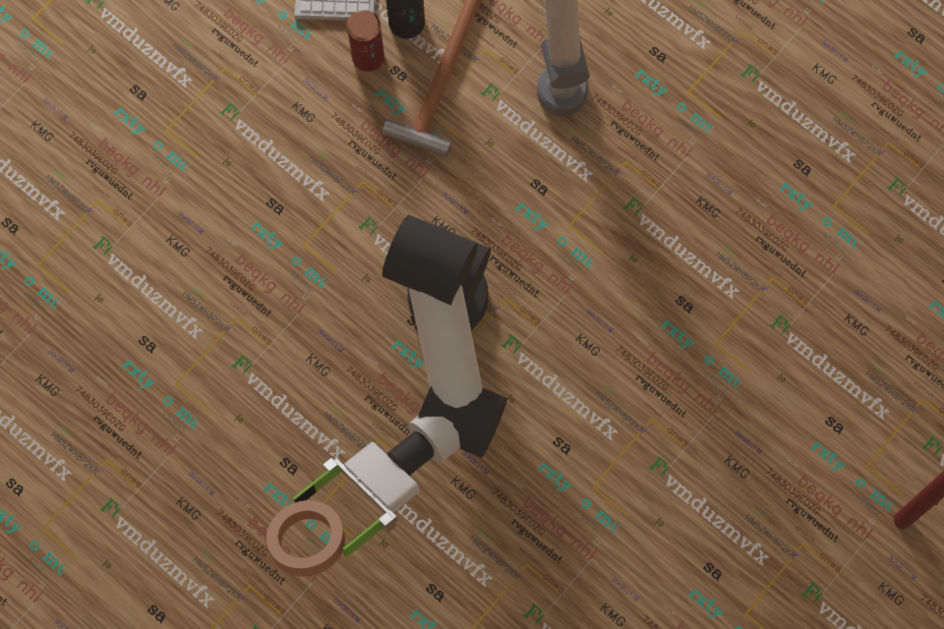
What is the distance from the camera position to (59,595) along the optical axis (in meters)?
3.159

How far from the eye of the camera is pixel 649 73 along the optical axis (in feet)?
11.074

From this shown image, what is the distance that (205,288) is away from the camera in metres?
3.285

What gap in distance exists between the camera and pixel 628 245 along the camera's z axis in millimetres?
3299

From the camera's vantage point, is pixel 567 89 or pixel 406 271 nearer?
pixel 406 271

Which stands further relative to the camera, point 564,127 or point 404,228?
point 564,127

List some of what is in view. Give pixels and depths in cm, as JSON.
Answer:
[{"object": "hammer", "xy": [436, 90], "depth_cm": 334.3}]

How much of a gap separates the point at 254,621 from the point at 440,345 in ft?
1.795

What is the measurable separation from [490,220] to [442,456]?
48.6 centimetres

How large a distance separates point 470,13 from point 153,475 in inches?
35.46

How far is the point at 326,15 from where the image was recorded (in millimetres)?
3391

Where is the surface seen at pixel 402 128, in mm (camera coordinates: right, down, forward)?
(-111, -298, 3326)

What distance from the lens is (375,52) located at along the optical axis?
10.862 ft

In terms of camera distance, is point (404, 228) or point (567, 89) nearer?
point (404, 228)

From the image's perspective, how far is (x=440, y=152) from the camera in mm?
3323

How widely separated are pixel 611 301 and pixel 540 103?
34.7 centimetres

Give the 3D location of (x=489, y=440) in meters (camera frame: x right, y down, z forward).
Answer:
(0.025, 0.184, 3.028)

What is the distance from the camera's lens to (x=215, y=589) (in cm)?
315.9
